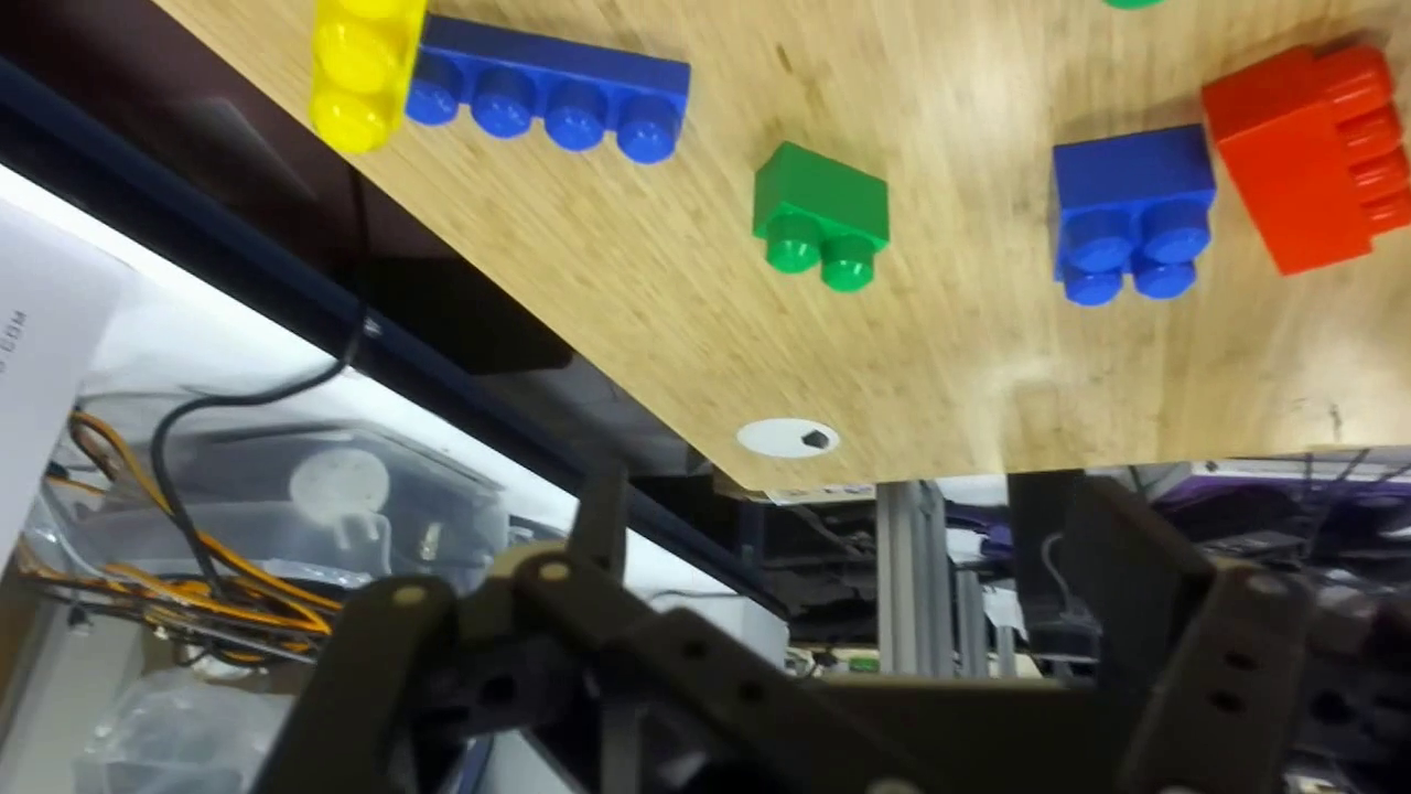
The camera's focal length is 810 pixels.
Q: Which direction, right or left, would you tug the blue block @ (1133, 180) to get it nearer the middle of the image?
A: left
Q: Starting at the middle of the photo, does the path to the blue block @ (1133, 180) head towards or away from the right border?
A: towards
